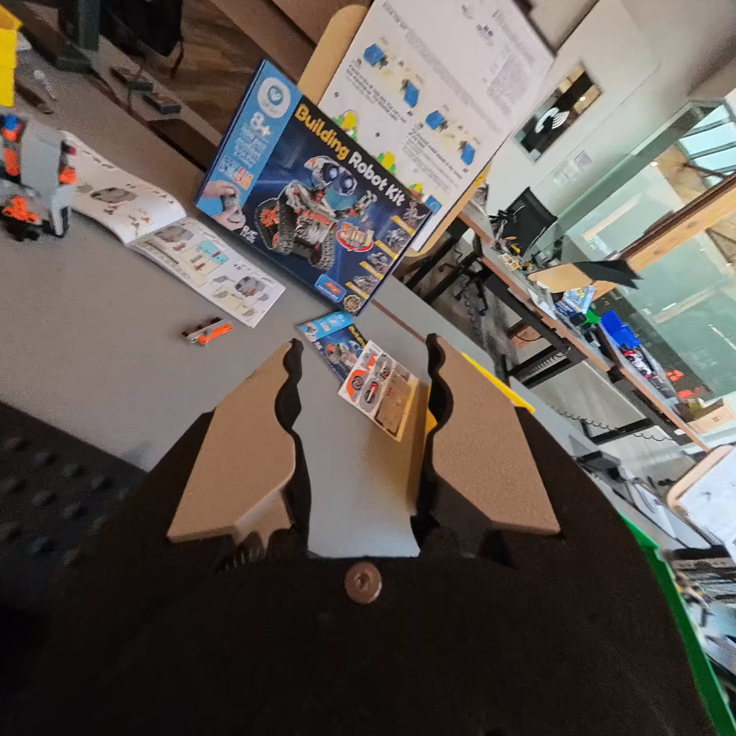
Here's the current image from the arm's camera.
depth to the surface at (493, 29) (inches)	20
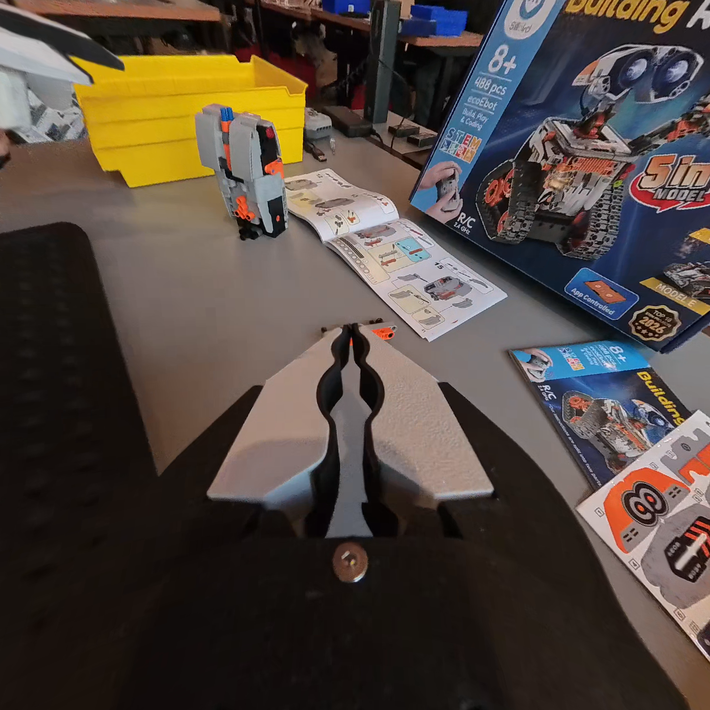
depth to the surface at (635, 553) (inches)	7
